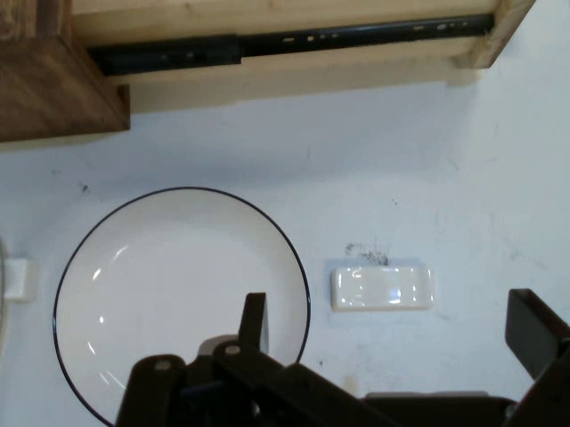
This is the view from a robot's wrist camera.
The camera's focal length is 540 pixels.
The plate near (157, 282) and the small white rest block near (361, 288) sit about 15.5cm from each other.
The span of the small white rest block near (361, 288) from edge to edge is 3.2cm.
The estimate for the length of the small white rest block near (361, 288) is 7.6cm.
